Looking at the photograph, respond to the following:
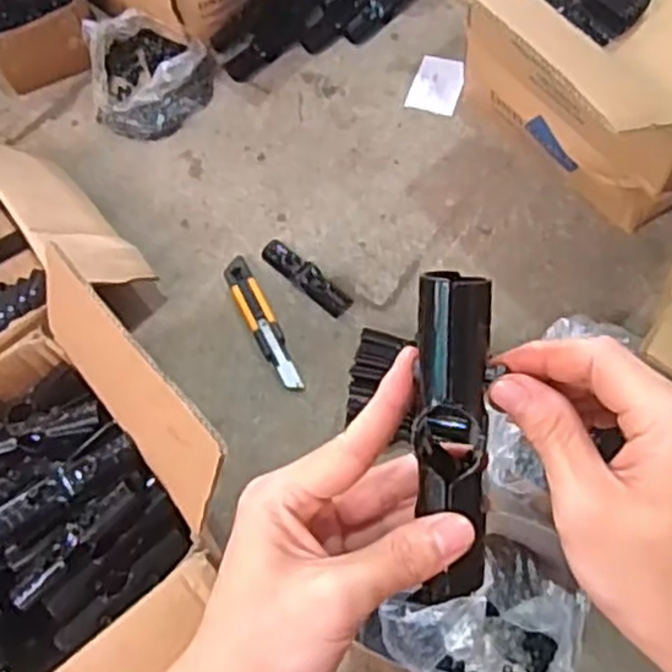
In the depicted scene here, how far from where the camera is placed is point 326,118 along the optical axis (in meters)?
1.073

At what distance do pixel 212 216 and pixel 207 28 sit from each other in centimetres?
29.6

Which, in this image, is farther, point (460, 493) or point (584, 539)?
point (460, 493)

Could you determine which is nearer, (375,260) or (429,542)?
(429,542)

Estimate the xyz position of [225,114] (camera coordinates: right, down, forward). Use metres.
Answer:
(-0.151, -0.305, 1.091)

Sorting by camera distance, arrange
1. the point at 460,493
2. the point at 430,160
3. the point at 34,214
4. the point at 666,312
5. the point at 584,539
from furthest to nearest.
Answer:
the point at 430,160 > the point at 34,214 > the point at 666,312 > the point at 460,493 > the point at 584,539

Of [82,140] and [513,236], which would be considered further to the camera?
[82,140]

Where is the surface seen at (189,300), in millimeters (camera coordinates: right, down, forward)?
(-178, -44, 978)

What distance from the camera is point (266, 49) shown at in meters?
1.129

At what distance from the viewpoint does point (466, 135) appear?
1026 mm

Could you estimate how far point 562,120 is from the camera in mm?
891

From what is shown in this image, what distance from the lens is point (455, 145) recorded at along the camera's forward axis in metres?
1.023

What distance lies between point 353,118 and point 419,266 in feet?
0.830

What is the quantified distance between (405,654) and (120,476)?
29.3 cm

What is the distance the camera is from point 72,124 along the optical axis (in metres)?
1.103

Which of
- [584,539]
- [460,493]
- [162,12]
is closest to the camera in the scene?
[584,539]

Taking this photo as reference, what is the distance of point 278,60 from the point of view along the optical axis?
1.125 meters

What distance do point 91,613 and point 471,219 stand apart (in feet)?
1.983

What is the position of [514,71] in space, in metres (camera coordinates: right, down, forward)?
(0.210, -0.311, 0.921)

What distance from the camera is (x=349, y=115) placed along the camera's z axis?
1.069 meters

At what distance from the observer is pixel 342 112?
1071 millimetres

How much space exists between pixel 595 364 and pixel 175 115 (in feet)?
2.956

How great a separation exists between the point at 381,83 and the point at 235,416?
0.503 meters
